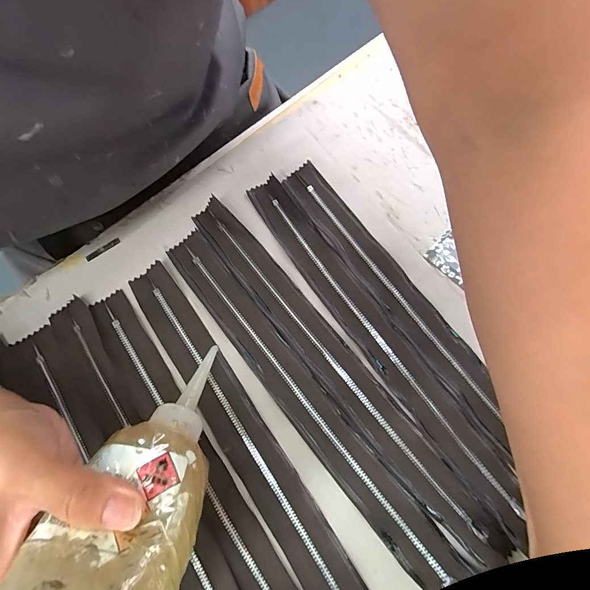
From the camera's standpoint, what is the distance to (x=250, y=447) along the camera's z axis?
0.241 m

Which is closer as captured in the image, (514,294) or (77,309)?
(514,294)

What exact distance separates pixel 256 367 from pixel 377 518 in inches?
4.93

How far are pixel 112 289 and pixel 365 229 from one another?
20.6 cm

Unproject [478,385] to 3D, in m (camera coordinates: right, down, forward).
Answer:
(0.128, 0.063, 0.247)

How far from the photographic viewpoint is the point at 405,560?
0.216m

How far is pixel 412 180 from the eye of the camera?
305 mm

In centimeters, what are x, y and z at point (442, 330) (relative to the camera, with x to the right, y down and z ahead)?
(10.9, 2.6, 26.2)

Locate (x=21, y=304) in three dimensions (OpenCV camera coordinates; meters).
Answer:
(-0.212, 0.007, 0.276)

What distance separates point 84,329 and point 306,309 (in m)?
0.167

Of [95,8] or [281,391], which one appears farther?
[281,391]

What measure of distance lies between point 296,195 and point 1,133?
7.53 inches

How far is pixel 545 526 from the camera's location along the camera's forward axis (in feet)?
0.490

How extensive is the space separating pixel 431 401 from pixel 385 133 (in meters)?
0.231

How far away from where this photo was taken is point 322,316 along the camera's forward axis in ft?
0.883

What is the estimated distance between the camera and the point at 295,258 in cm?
28.3

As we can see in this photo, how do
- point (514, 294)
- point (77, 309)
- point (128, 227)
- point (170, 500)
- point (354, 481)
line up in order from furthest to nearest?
point (128, 227), point (77, 309), point (354, 481), point (170, 500), point (514, 294)

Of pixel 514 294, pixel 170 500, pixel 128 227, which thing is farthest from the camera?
pixel 128 227

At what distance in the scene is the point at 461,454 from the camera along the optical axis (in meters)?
0.234

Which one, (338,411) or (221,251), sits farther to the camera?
(221,251)

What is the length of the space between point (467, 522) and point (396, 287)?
15.9cm

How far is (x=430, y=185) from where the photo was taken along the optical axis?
11.84 inches

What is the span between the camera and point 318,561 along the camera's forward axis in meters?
0.218
